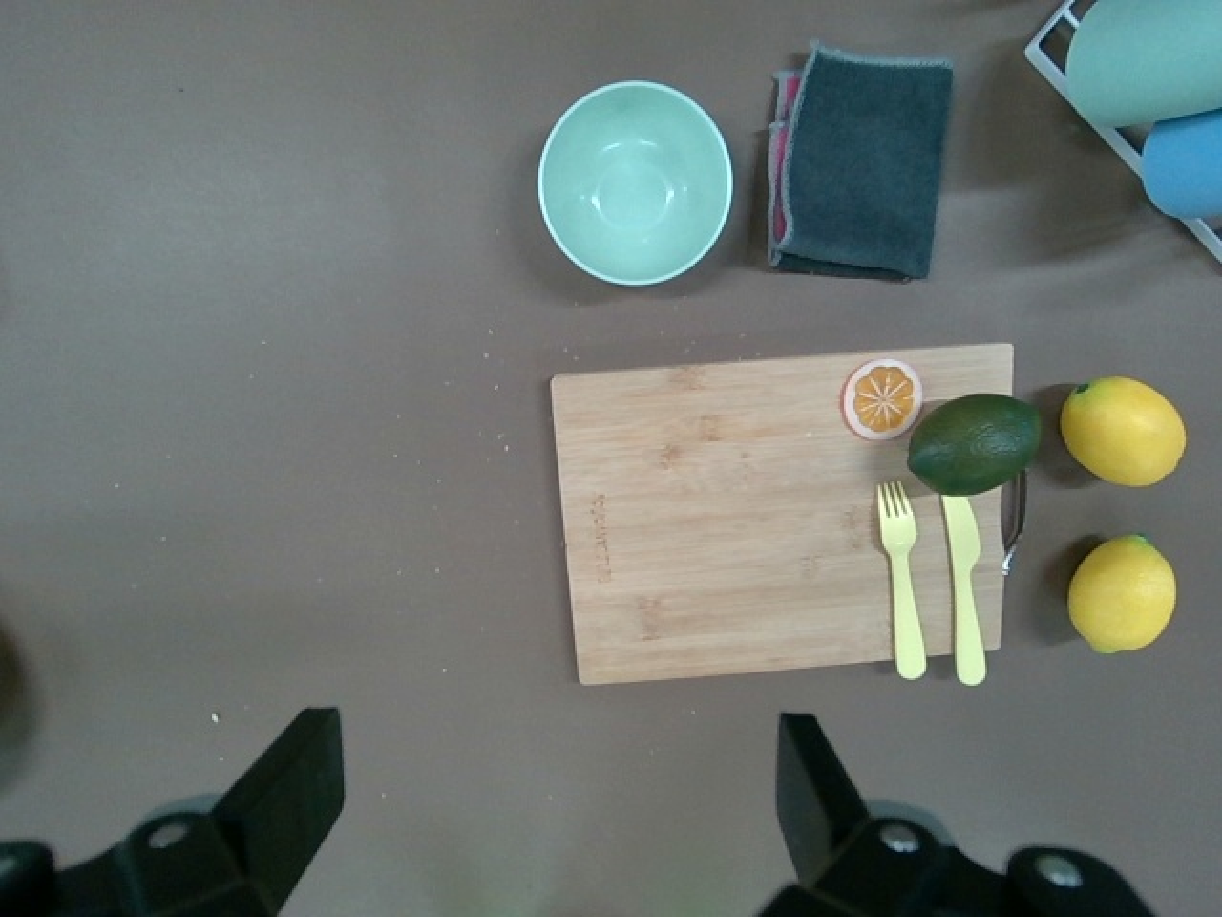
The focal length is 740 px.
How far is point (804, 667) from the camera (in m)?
0.58
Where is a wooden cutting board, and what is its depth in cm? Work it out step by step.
Position in the image: (722, 549)
Opposite edges: (780, 360), (803, 665)
Size in the image = sqrt((803 - 780)^2 + (665 - 360)^2) = 306 px
True size: about 23.7 cm
Depth = focal length * true size / size in the image = 740 * 23.7 / 306 = 57.3 cm
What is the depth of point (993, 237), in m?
0.52
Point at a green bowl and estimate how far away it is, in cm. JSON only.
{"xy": [634, 167], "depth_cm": 48.9}
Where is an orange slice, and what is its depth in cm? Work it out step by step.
Position in the image: (881, 405)
Opposite edges: (842, 400), (921, 400)
Size in the image = 921 - 842 = 79 px
True size: about 5.6 cm
Depth = focal length * true size / size in the image = 740 * 5.6 / 79 = 52.5 cm
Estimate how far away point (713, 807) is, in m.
0.61
